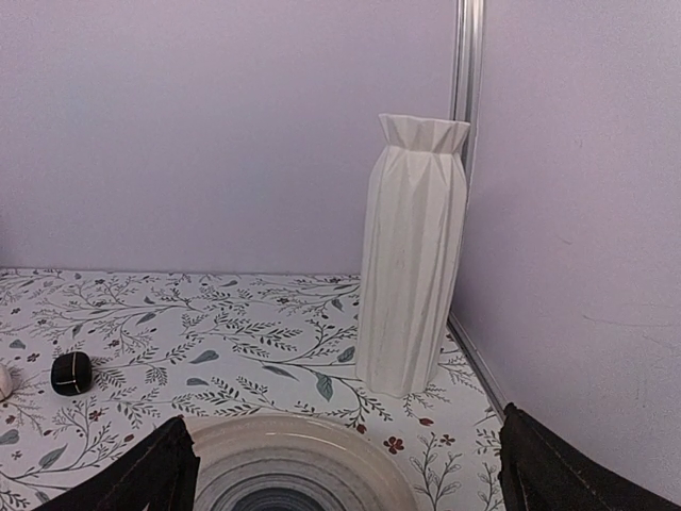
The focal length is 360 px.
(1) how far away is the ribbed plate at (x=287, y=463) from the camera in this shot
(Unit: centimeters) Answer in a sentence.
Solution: The depth of the ribbed plate at (x=287, y=463) is 22.9 cm.
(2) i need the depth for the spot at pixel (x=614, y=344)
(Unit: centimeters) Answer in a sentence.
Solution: The range from the camera to the spot at pixel (x=614, y=344) is 21.1 cm.
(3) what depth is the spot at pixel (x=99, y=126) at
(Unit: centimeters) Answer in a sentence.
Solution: Measured from the camera, the spot at pixel (x=99, y=126) is 43.0 cm away.
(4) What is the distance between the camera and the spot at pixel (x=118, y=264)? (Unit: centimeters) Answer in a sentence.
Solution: Along the camera's viewing axis, the spot at pixel (x=118, y=264) is 51.2 cm out.
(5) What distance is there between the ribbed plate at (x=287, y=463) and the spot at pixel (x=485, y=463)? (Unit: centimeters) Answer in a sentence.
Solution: The real-world distance between the ribbed plate at (x=287, y=463) and the spot at pixel (x=485, y=463) is approximately 15.2 cm.
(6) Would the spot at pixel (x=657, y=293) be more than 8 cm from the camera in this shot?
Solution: yep
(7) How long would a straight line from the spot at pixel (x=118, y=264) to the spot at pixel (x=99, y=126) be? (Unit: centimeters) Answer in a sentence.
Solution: The spot at pixel (x=118, y=264) and the spot at pixel (x=99, y=126) are 22.1 cm apart.
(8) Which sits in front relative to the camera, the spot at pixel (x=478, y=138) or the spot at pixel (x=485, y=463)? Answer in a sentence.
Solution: For the spot at pixel (x=478, y=138) versus the spot at pixel (x=485, y=463), closer to the camera is the spot at pixel (x=485, y=463).
